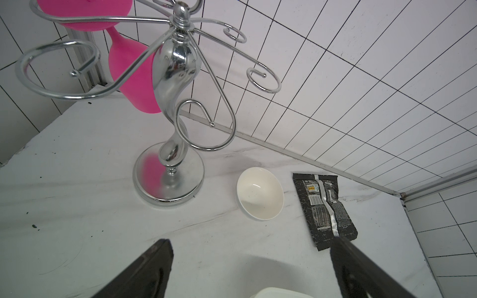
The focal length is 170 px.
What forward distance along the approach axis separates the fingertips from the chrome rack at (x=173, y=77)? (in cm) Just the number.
14.7
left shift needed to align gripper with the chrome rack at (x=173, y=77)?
yes
